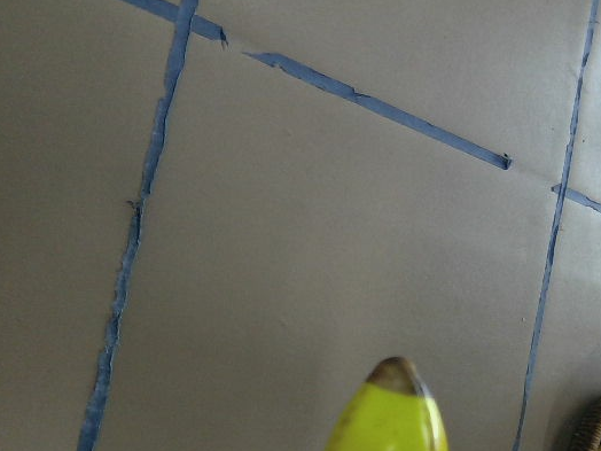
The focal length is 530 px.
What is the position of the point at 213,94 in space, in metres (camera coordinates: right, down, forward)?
(-0.051, -0.077, 0.321)

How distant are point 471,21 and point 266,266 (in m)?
0.269

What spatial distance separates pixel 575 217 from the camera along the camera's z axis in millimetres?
532

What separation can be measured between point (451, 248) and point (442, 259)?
14 mm

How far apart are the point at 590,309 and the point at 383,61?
0.366 m

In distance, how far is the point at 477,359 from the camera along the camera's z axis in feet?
1.512

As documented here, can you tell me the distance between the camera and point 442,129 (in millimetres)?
423

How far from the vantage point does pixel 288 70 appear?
347 millimetres

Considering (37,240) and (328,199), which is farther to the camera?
(328,199)

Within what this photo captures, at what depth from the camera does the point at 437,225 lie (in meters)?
0.426

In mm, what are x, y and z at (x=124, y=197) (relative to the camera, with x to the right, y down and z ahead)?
(-96, -15, 296)

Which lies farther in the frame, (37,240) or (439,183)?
(439,183)

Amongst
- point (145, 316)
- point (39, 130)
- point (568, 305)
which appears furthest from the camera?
point (568, 305)

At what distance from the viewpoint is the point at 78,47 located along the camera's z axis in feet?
0.922

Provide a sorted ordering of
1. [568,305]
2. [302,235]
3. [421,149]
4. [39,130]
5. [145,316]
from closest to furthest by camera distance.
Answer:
1. [39,130]
2. [145,316]
3. [302,235]
4. [421,149]
5. [568,305]

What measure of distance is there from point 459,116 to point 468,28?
72 millimetres

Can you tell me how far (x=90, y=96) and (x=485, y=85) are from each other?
31.7 centimetres

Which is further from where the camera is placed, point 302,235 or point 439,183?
point 439,183

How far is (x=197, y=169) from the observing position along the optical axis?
1.042 ft

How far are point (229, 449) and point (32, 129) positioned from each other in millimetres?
219

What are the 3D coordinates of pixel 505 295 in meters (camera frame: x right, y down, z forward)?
(0.187, 0.064, 0.477)

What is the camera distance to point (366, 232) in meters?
0.388

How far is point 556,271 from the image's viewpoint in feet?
1.705
